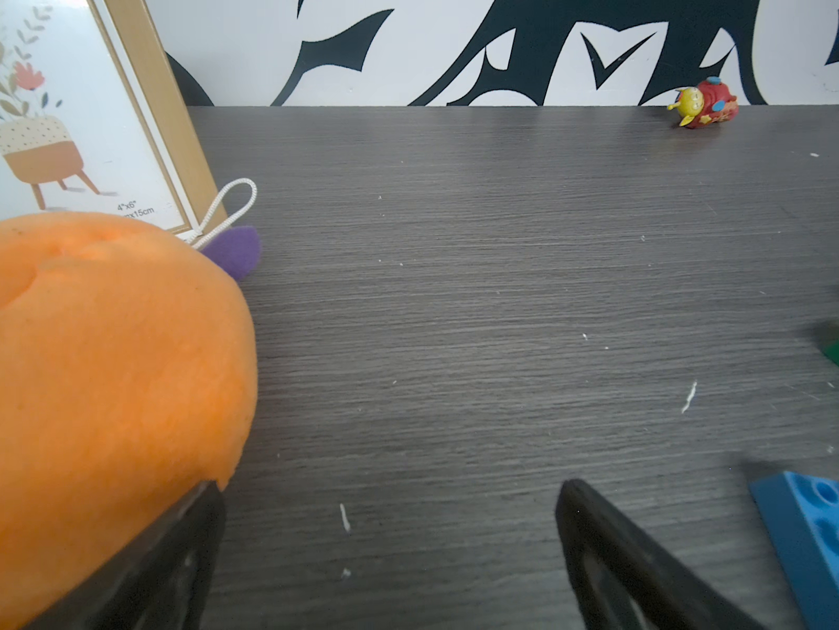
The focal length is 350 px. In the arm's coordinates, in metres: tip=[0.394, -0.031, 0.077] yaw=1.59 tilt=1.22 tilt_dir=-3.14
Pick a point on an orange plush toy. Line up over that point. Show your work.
Orange plush toy: pixel (65, 339)
Spot straight below the gripper: (379, 549)
Gap right in the image ≈ -0.082 m
Gap up in the image ≈ 0.028 m
Image right, in the arm's axes = (cos(yaw), sin(yaw)) = (cos(1.59), sin(1.59)) = (-0.019, 1.000)
Image up, in the arm's axes = (-sin(yaw), cos(yaw)) = (-1.000, -0.019)
Move = gap right × image right + gap up × image up = -0.082 × (-0.019, 1.000) + 0.028 × (-1.000, -0.019) = (-0.026, -0.083) m
Target = tip + move = (0.394, -0.031) + (-0.026, -0.083) = (0.368, -0.114) m
Distance to move = √((-0.026)² + (-0.083)²) = 0.087 m
Lined up already (within 0.02 m)? 0.087 ≥ 0.02, so no
